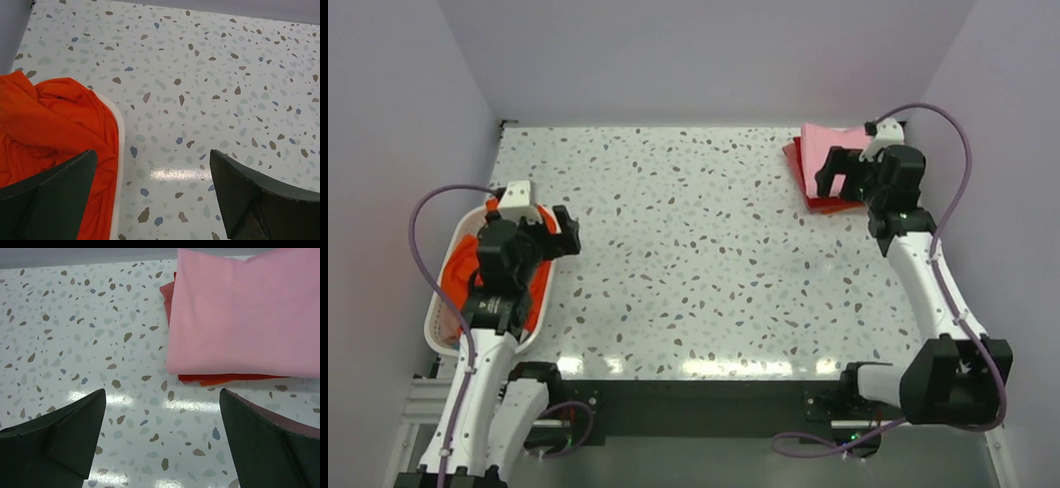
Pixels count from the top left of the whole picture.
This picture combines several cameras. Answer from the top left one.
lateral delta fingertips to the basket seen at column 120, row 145 Left: 5.0 cm.
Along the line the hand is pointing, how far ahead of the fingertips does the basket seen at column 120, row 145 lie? About 7.4 cm.
